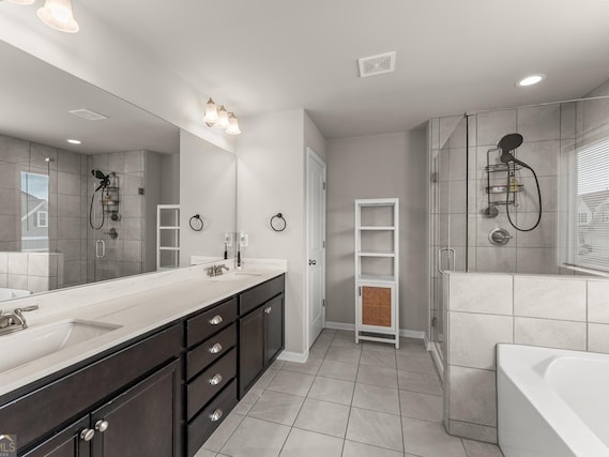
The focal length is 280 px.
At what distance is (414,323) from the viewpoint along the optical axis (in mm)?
3362

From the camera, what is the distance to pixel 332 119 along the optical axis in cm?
296

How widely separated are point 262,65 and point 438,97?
5.16 ft

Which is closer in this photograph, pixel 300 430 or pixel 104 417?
pixel 104 417

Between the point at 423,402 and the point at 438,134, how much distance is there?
98.2 inches

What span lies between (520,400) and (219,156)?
2651 millimetres

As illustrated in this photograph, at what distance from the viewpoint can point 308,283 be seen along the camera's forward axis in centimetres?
284

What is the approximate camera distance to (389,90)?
238 cm

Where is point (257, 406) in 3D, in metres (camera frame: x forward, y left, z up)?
(1.99, 0.34, -1.27)

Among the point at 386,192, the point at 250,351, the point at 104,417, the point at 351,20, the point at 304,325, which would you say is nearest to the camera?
the point at 104,417

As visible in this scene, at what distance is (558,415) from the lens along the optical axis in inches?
47.3

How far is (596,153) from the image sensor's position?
177 cm

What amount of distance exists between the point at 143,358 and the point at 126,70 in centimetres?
164

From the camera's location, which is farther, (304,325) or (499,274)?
(304,325)

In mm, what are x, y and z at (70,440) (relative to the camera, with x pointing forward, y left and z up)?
(861, 749, -675)

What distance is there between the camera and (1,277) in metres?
1.14

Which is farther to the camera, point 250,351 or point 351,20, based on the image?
point 250,351

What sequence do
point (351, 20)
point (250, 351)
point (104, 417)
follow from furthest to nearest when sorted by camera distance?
1. point (250, 351)
2. point (351, 20)
3. point (104, 417)

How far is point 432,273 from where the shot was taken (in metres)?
3.04

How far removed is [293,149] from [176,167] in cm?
110

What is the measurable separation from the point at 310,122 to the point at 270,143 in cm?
52

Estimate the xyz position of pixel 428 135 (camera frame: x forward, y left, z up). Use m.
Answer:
(3.08, -1.32, 1.00)

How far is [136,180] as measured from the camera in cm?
173
